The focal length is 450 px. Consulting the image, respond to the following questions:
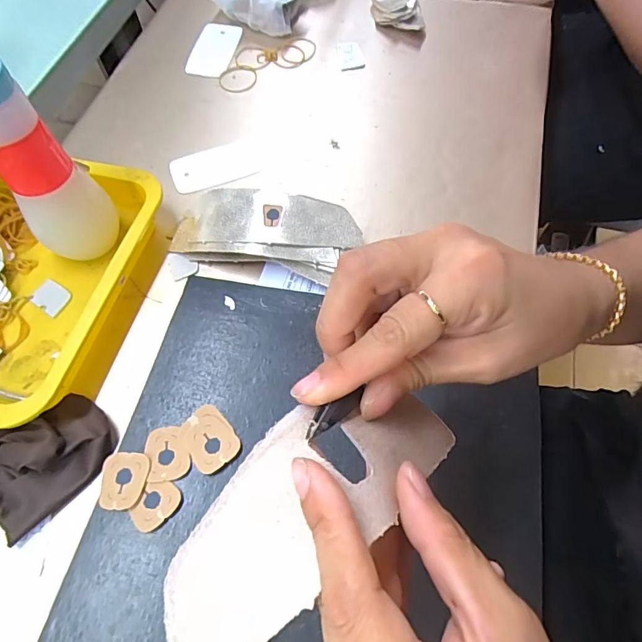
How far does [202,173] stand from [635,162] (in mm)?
571

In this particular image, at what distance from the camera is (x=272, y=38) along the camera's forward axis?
1.925 ft

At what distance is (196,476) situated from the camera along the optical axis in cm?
32.2

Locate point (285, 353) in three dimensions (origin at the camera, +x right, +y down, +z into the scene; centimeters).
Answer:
(-2.9, 2.6, 36.6)

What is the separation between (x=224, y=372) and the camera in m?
0.359

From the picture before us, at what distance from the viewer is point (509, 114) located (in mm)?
527

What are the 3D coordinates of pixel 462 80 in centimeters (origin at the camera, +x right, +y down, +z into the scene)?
(17.7, -30.1, 56.2)

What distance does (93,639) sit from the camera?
278 millimetres

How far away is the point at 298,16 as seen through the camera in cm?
60.6

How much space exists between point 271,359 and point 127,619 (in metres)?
0.194

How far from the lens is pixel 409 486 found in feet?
0.524

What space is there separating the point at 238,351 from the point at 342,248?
0.130 m

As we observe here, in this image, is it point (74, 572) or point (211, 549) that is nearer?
point (211, 549)

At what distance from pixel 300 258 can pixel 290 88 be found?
27.1 centimetres

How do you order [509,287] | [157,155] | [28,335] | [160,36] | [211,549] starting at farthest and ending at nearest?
1. [160,36]
2. [157,155]
3. [28,335]
4. [509,287]
5. [211,549]

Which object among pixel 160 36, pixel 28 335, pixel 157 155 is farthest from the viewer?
pixel 160 36

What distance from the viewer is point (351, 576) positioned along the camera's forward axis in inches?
4.78

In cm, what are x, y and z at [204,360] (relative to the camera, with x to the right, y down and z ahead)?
(-9.4, 3.2, 36.4)

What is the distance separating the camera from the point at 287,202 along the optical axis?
16.23 inches

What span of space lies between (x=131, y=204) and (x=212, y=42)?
11.96 inches

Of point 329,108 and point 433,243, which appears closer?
point 433,243

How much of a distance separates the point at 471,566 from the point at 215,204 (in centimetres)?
37.4

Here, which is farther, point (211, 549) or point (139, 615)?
point (139, 615)
